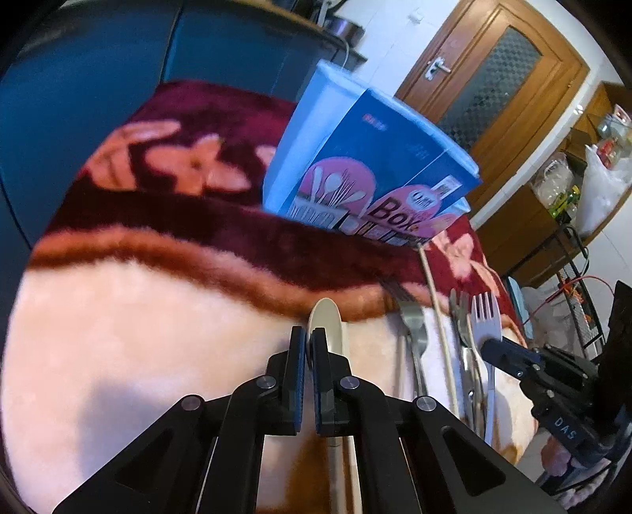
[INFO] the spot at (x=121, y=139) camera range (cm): 16
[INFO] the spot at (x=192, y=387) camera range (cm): 10
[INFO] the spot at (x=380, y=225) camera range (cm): 20
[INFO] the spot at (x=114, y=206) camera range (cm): 13
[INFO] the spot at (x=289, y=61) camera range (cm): 62
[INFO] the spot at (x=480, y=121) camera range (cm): 95
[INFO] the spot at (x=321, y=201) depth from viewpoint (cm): 17
